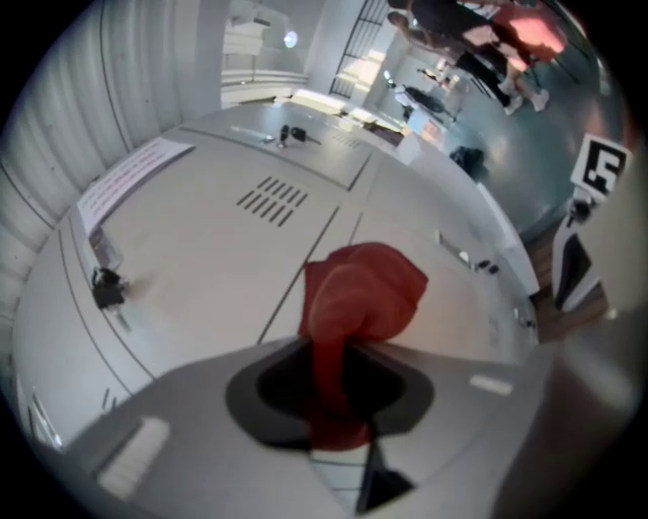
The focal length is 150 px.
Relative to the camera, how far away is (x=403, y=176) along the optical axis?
0.317 meters

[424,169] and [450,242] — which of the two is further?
[424,169]

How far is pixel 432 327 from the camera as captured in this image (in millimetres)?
149

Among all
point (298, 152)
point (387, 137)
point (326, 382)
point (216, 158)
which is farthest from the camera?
point (387, 137)

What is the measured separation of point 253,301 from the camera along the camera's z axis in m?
0.111

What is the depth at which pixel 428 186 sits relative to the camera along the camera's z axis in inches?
14.15

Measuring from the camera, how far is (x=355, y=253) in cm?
11.7

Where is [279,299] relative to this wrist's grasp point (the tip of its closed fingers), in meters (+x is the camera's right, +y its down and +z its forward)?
(-0.044, -0.022, 0.008)

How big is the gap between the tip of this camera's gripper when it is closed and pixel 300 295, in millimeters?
40

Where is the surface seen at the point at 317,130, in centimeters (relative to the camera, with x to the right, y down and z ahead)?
(-1.9, -31.8, 30.7)

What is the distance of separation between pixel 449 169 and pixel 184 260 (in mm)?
720

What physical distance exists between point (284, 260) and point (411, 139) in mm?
763

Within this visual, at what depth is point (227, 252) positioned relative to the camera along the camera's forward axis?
121 mm

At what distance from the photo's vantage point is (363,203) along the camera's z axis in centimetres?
21.0

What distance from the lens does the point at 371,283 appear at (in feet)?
0.353

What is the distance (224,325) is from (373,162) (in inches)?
14.94

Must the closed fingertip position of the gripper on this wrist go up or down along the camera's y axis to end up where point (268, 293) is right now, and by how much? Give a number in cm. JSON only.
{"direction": "up", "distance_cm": 2.7}

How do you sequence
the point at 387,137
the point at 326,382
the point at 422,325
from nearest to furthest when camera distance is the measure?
1. the point at 326,382
2. the point at 422,325
3. the point at 387,137

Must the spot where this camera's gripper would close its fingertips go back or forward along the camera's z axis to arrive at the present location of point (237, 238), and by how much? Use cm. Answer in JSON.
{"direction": "forward", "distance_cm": 2.0}

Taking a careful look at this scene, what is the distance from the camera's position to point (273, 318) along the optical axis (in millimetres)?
110

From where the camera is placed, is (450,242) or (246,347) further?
(450,242)

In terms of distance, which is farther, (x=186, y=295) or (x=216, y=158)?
(x=216, y=158)

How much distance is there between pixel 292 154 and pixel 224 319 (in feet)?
0.818

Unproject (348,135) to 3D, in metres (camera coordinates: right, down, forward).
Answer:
(0.065, -0.345, 0.350)

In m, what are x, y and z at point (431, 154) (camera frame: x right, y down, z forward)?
(0.372, -0.370, 0.407)

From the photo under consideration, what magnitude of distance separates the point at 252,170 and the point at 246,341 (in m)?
0.201
